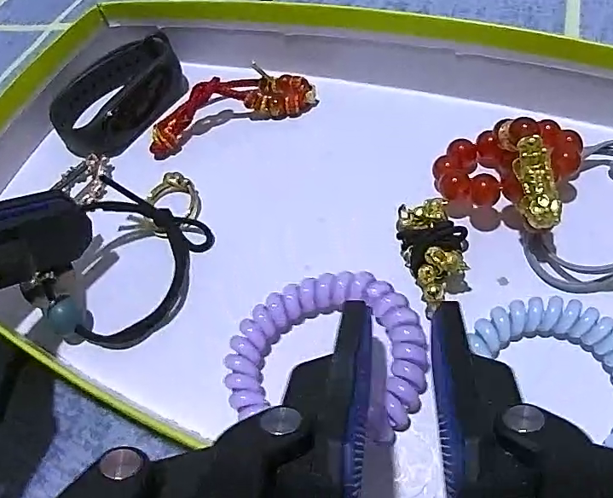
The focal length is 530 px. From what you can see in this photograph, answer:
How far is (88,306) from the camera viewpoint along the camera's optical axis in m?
0.167

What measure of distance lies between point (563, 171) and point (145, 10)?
0.644 ft

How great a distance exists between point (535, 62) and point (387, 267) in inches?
3.49

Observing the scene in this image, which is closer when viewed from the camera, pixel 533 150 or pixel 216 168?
pixel 533 150

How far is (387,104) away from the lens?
19.1cm

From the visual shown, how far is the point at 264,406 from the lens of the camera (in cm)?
13.2

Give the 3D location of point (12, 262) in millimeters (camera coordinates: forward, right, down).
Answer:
(135, -86, 6)

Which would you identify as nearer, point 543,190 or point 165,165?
point 543,190

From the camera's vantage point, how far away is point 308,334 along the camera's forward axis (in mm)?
146

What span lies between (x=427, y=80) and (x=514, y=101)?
0.034m

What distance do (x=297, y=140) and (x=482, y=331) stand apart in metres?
0.098

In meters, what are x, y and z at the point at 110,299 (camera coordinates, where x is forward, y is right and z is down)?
(0.167, -0.066, 0.018)

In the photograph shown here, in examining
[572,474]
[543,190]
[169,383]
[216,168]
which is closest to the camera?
[572,474]

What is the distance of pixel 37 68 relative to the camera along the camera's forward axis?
0.212 meters

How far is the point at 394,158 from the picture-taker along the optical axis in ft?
0.575

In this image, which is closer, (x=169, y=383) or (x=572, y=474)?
(x=572, y=474)

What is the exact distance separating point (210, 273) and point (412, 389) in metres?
0.073

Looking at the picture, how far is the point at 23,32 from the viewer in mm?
307

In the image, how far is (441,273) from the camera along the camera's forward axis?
13.7 cm

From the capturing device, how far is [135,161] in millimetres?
201

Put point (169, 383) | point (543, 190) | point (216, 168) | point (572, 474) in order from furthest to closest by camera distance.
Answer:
point (216, 168), point (169, 383), point (543, 190), point (572, 474)

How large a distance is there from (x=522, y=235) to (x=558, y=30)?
0.381ft

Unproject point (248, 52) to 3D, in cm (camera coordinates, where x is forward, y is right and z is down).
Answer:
(21.3, -2.7, -8.3)
